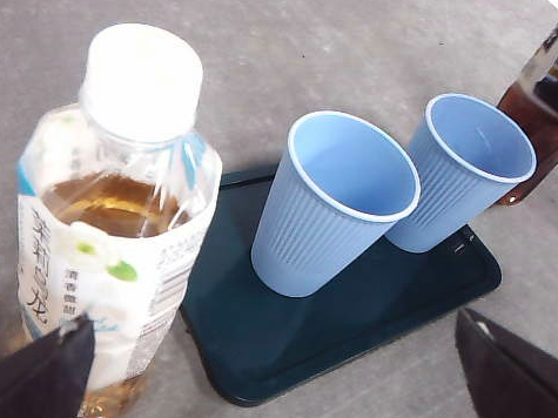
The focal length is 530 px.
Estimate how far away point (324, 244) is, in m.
0.308
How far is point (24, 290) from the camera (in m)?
0.202
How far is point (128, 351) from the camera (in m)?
0.213
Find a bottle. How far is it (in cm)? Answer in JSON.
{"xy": [118, 175], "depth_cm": 16.0}
